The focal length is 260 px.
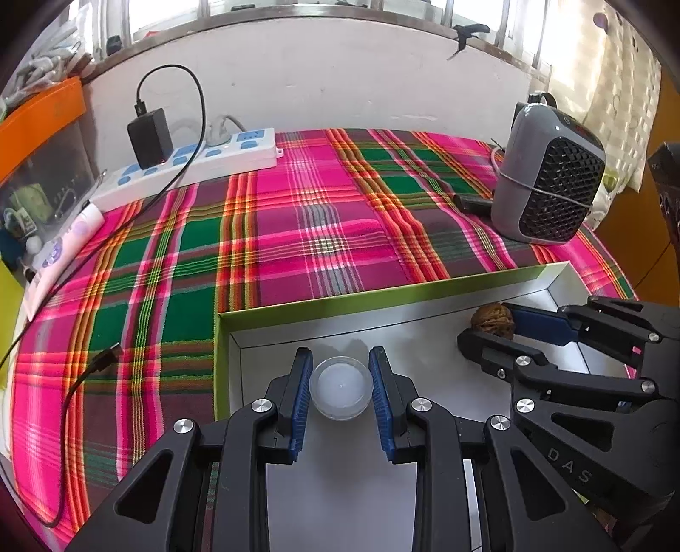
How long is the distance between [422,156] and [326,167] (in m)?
0.137

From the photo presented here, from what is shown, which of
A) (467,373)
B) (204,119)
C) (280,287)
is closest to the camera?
(467,373)

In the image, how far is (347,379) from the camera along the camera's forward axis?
10.8 cm

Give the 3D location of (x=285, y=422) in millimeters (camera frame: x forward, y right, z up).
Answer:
(70, -16, -40)

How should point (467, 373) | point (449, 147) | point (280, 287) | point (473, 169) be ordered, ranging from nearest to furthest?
point (467, 373), point (280, 287), point (473, 169), point (449, 147)

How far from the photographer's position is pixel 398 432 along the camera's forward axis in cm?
6.8

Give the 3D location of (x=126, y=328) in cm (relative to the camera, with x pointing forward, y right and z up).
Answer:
(13.4, -14.7, -2.8)

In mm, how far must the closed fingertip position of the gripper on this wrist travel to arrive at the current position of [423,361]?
46

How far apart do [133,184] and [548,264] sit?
1.323 feet

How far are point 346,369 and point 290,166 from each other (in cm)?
23.4

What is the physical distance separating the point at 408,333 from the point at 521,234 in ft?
0.483

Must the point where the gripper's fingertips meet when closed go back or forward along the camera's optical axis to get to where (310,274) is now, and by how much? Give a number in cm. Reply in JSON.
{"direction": "forward", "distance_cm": 3.8}

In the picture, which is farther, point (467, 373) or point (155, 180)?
point (155, 180)

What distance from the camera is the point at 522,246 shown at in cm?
20.1

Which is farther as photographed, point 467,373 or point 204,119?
point 204,119

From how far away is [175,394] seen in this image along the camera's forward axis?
0.374 ft

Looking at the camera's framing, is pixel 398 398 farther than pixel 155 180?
No

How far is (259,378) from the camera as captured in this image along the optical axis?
0.409ft

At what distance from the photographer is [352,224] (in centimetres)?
20.0

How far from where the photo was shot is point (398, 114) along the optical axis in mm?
398

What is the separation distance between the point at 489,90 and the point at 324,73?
0.347 metres

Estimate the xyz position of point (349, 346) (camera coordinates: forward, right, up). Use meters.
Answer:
(0.138, 0.005, -0.031)

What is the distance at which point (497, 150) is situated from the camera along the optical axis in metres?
0.374

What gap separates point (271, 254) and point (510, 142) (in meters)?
0.209

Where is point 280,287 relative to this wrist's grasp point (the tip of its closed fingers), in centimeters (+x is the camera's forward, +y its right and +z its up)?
(3.0, -3.7, 3.5)

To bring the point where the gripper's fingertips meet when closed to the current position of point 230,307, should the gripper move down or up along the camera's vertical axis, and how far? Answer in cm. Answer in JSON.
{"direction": "up", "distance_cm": 2.3}

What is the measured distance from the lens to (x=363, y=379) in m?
0.110
